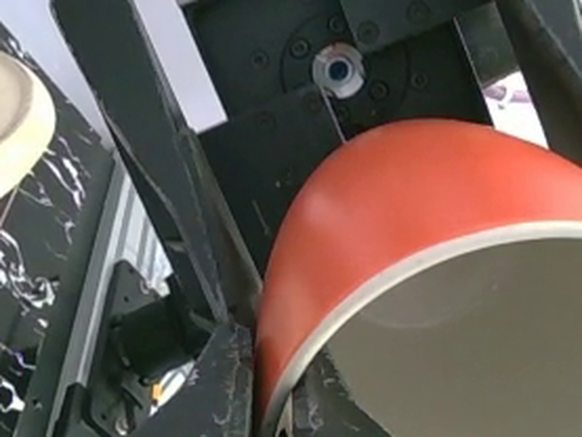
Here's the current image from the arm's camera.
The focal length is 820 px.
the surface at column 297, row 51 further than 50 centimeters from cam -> no
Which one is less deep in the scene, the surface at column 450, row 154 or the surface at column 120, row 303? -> surface at column 450, row 154
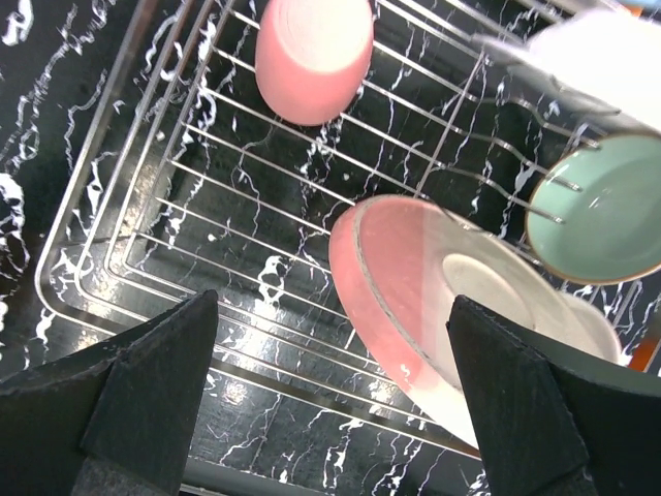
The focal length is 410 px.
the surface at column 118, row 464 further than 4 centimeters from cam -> yes
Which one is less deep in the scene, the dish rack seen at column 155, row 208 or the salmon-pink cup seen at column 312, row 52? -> salmon-pink cup
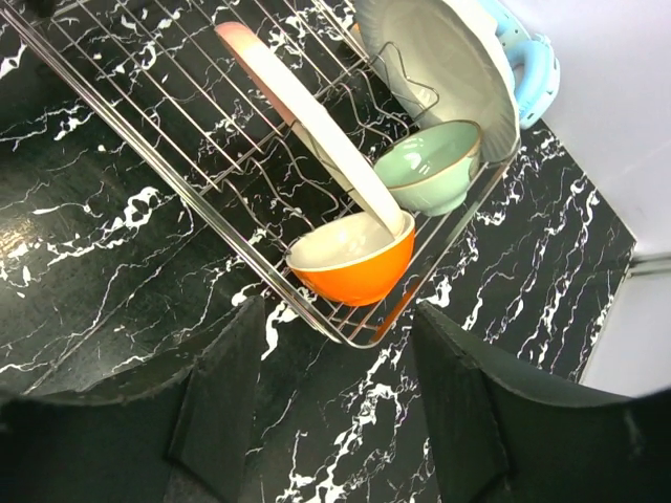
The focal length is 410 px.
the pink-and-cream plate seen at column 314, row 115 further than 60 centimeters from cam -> no
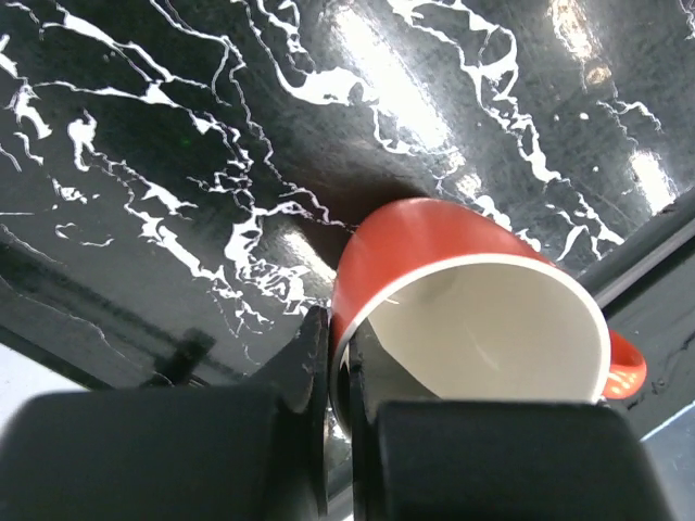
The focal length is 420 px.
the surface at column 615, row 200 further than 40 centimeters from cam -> no
